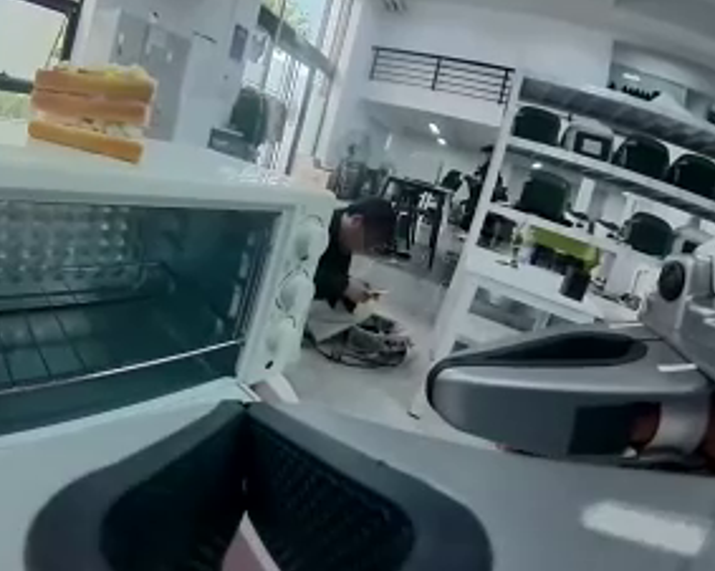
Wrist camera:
> Of pixel <526, 112> and pixel <135, 188>, which is a longer way from the camera? Return JSON.
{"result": "pixel <526, 112>"}
> I want to know how far pixel <213, 49> is from pixel <135, 188>. Give it in m. Return JSON.
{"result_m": 4.120}
> What's the distance between pixel <526, 112> and pixel <458, 137>? Give it in m. Return JSON.
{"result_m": 1.901}
> I'm checking: pixel <458, 137> further than 2 meters from the camera? Return JSON.
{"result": true}
> Pixel <11, 135> vs pixel <213, 49>: is the first one farther from the camera? Return JSON.
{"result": false}
> Which is closer to the camera if you compare pixel <178, 400> and pixel <44, 114>? Return JSON.
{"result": "pixel <44, 114>"}
> Not the pixel distance, the real one: how far is pixel <178, 400> from pixel <11, 135>? Give it in m. Return JSON.
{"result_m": 0.306}
